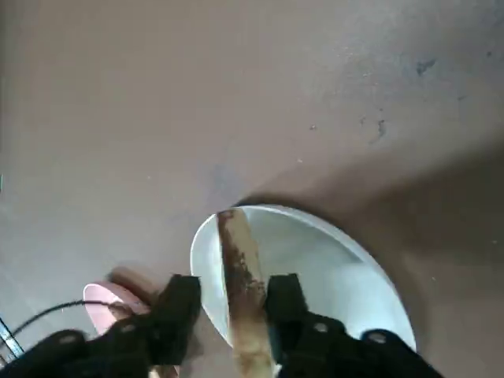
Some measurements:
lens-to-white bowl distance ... 20.6 cm
